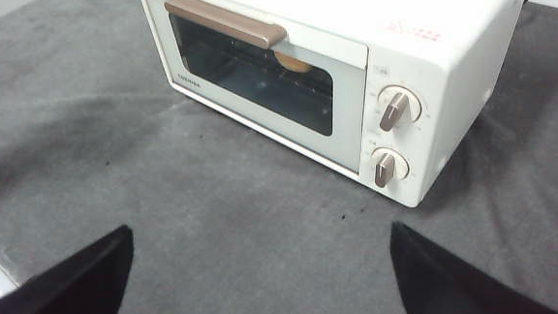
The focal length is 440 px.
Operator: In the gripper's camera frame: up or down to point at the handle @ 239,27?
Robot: For pointing at the handle @ 239,27, the required shift in the wrist image is up.
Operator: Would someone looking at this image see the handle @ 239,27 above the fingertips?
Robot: Yes.
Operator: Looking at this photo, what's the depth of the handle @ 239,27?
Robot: In camera coordinates, the handle @ 239,27 has a depth of 39.9cm.
